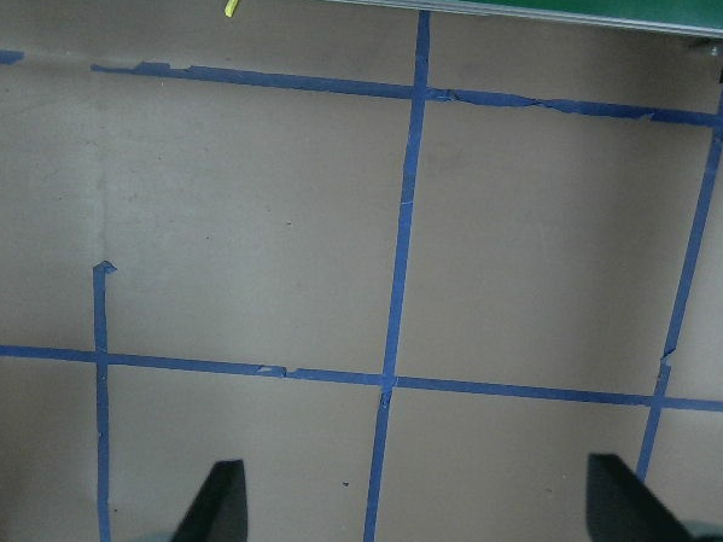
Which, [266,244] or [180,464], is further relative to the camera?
[180,464]

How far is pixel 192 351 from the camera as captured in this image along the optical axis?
48.2 cm

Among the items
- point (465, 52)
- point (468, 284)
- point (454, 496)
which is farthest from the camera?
point (454, 496)

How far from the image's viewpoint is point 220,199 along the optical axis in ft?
1.48

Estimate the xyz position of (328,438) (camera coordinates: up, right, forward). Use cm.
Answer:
(-15.0, -2.9, 50.0)

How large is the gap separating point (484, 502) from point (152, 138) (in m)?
0.43

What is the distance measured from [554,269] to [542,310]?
0.04 m

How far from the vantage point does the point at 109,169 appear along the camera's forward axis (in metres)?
0.45

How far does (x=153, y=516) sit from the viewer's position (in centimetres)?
52.2

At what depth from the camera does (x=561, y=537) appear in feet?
1.71

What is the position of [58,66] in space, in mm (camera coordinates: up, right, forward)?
(155, -231, 428)

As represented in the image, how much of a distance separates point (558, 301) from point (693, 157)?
0.508 ft

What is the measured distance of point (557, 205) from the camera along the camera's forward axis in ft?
1.47

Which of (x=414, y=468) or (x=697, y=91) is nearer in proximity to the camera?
(x=697, y=91)

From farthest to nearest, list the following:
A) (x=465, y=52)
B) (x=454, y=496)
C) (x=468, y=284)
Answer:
(x=454, y=496)
(x=468, y=284)
(x=465, y=52)

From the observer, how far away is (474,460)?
0.50 m

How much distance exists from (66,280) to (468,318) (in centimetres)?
33.7

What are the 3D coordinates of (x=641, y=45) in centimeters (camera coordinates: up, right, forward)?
(17.2, 21.3, 41.8)

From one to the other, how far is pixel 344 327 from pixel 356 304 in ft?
0.07

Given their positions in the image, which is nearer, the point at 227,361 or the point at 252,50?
the point at 252,50

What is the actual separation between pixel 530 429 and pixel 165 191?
372 mm

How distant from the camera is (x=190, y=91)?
431mm

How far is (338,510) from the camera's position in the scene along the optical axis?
0.52 meters
